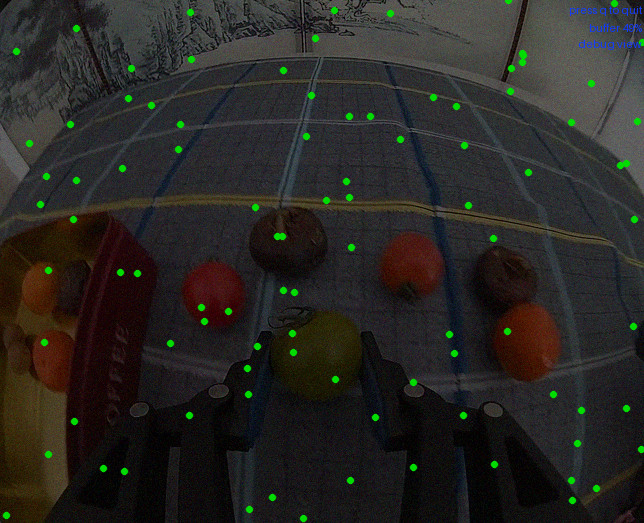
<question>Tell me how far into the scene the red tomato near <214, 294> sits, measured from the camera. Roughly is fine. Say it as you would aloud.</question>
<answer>five inches</answer>
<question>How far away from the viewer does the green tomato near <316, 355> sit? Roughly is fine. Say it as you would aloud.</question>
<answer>four inches</answer>
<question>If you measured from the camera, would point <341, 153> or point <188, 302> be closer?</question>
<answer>point <188, 302></answer>
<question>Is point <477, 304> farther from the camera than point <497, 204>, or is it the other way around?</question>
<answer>point <497, 204></answer>
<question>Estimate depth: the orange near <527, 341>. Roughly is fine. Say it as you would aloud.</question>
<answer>four inches</answer>
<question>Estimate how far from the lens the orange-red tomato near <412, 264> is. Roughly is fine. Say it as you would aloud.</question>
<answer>five inches</answer>
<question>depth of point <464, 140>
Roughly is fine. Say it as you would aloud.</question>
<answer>nine inches</answer>
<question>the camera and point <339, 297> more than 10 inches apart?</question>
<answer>no</answer>
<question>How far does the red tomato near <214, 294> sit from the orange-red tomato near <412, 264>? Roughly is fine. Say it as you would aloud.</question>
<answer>four inches</answer>
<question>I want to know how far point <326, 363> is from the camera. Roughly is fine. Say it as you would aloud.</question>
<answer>four inches</answer>
